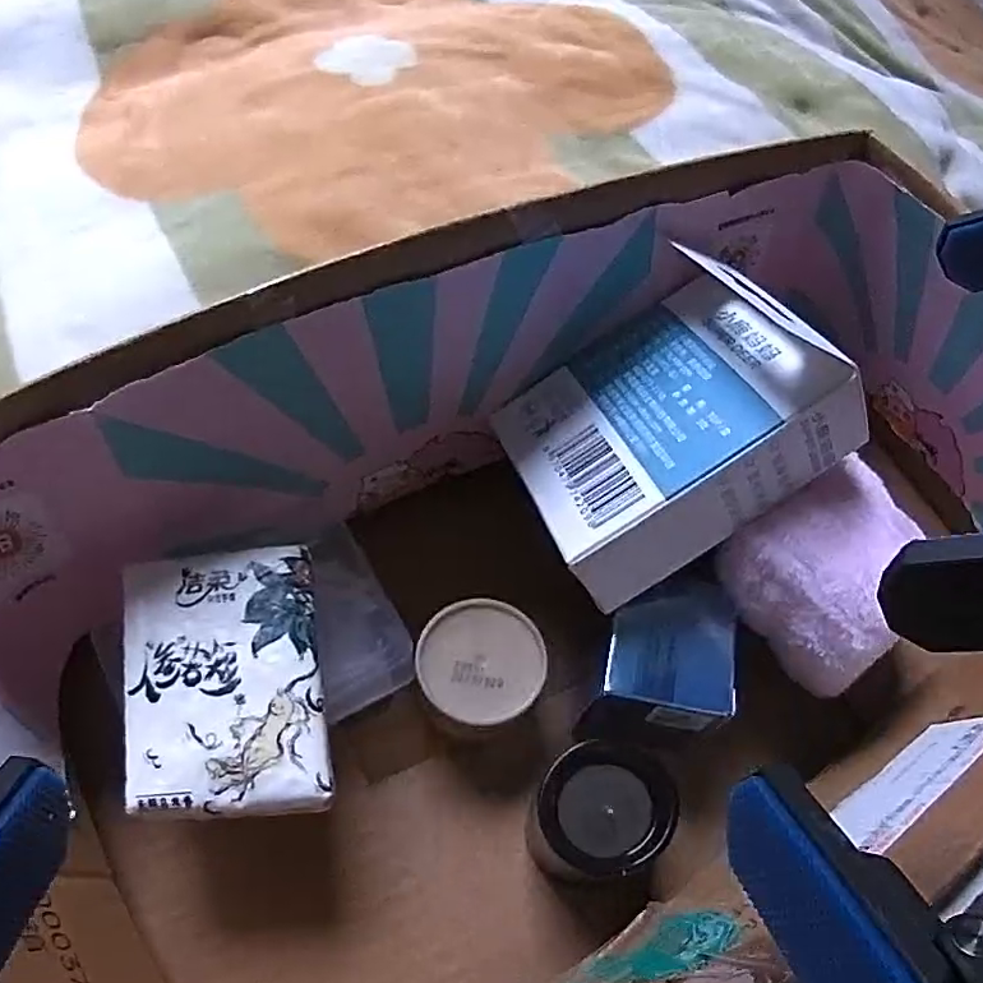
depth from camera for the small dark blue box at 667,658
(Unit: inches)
7.8 inches
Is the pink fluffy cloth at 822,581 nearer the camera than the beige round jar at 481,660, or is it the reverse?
the pink fluffy cloth
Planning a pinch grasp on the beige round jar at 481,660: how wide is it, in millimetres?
37 millimetres
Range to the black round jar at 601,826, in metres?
0.199 metres
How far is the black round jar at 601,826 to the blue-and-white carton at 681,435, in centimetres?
10.5 centimetres
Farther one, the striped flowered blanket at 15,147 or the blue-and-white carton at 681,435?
the striped flowered blanket
